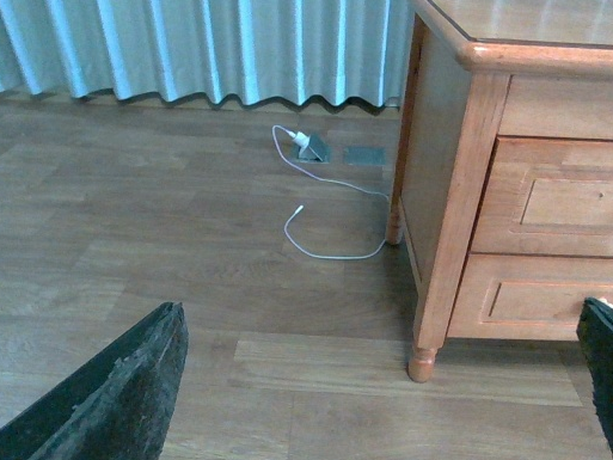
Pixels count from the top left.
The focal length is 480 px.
Question: Estimate the distance from the camera to the spot at pixel column 231, row 356.
Answer: 78.2 centimetres

Question: Looking at this photo, what's the depth of the spot at pixel column 143, row 350?
Answer: 8.3 centimetres

Question: Estimate the distance from the camera to the spot at pixel column 62, row 30.
Answer: 155.5 centimetres

Question: What is the depth value of the spot at pixel column 501, row 72?
Answer: 43.0 centimetres

Question: depth of the spot at pixel column 178, row 250
Answer: 101.4 centimetres

Question: Distance of the spot at pixel column 62, row 30 relative to the spot at pixel column 604, row 139?
Answer: 163.3 centimetres

Question: Estimate the depth separation of the spot at pixel column 18, row 16 relative to the spot at pixel column 604, row 139.
Answer: 108.3 centimetres

